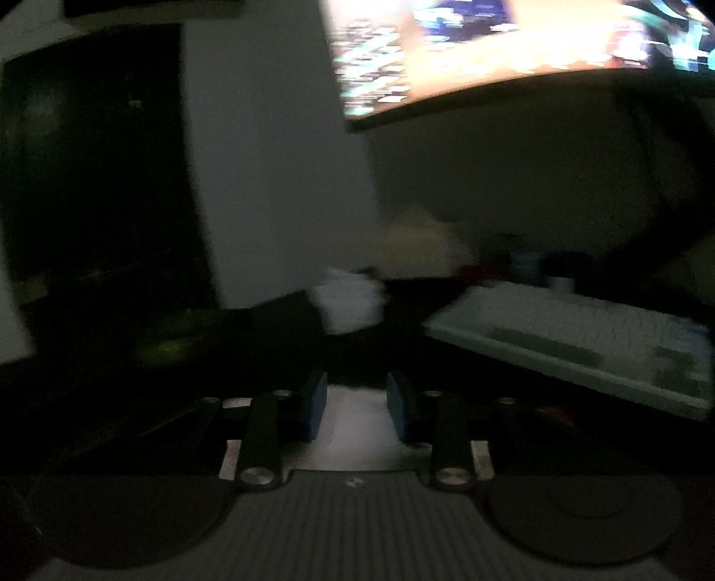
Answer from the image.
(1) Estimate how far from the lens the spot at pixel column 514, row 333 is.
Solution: 31.1 cm.
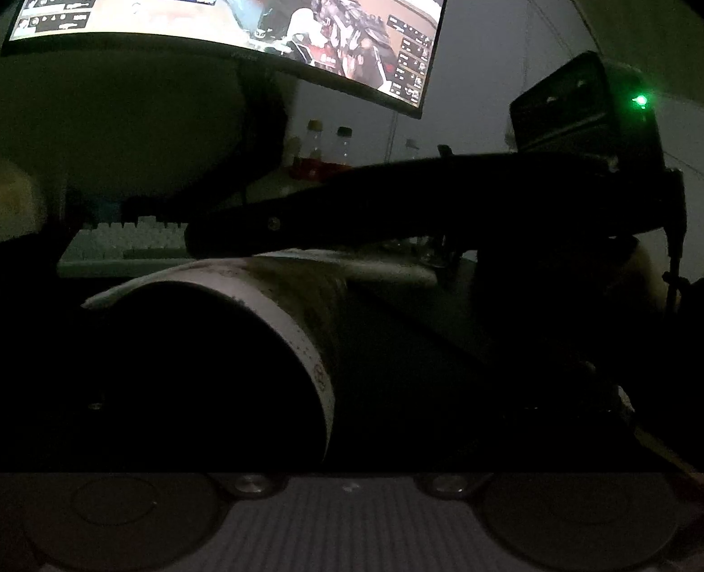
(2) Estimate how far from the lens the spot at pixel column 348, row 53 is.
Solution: 38.5 cm.
